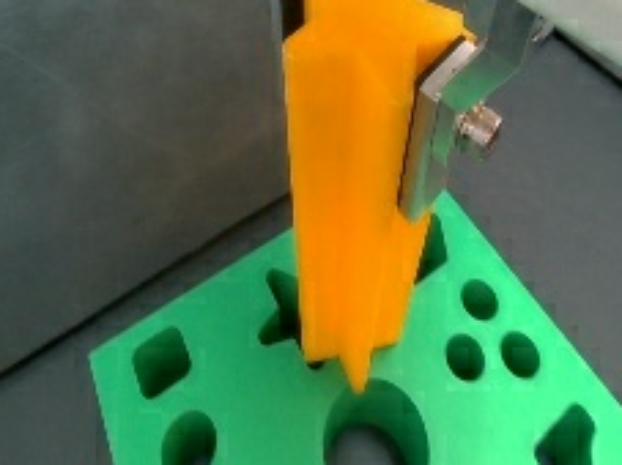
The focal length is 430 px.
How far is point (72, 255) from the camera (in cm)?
27.2
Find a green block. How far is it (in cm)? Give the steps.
Pixel: (513, 447)
Edge pixels: (97, 381), (598, 381)
Span in pixels = 598 − 97 = 501 px
Physical span ≈ 25.9 cm
Distance = focal length × physical span / span in pixels = 430 × 25.9 / 501 = 22.2 cm
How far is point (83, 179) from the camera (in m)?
0.272
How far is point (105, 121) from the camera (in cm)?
27.6
